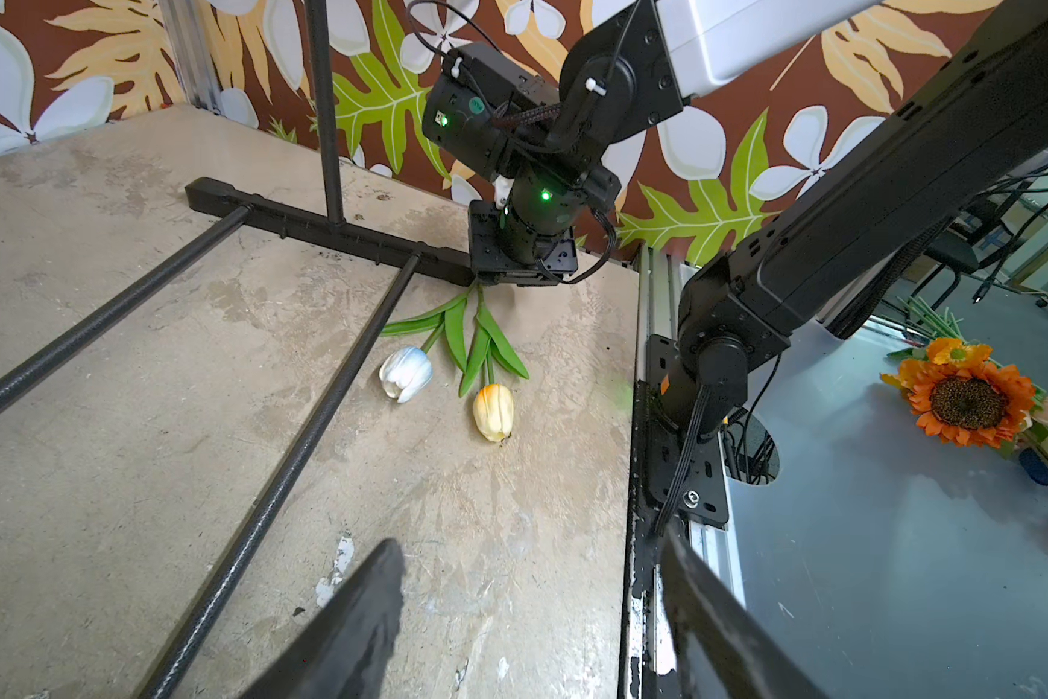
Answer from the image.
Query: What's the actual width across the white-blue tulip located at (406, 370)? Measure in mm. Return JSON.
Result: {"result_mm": 42}
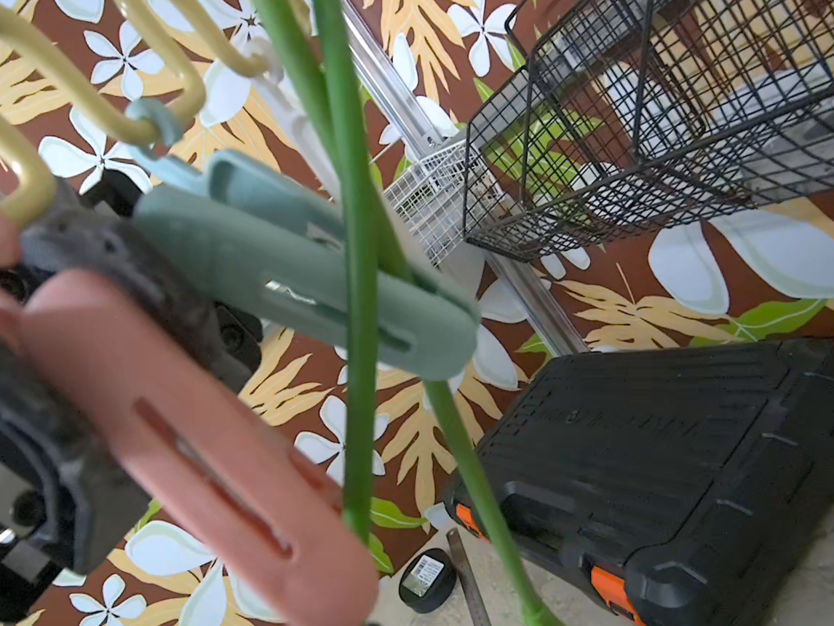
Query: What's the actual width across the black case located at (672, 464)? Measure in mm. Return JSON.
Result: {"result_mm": 351}
